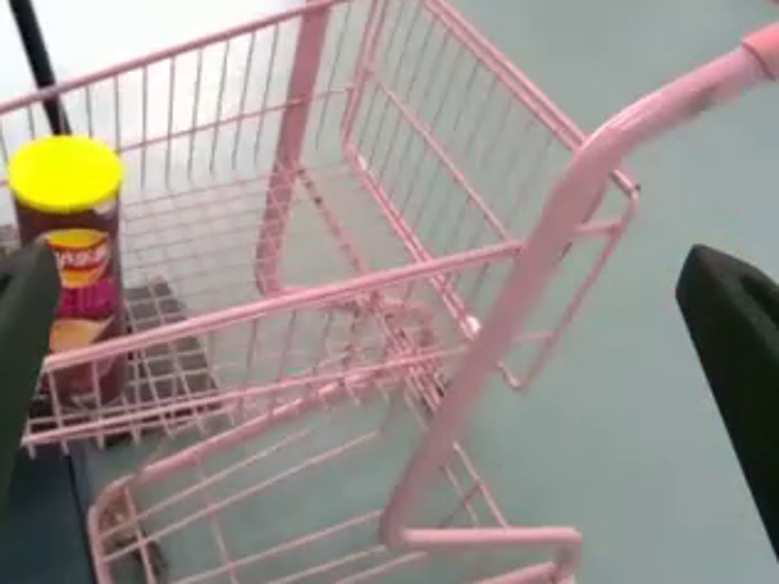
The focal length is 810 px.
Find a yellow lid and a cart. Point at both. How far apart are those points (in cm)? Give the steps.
Yellow lid: pixel (67, 171), depth ≈ 49.5 cm
Cart: pixel (252, 508), depth ≈ 120.0 cm
Difference in the image plane ≈ 39.1 cm
Depth difference = 120.0 - 49.5 = 70.5 cm
Straight-line distance = √(difference in the image plane² + depth difference²) = √(39.1² + 70.5²) = 80.6 cm
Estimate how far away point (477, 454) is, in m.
1.31
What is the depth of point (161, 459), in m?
1.19
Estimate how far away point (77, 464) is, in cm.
113.7
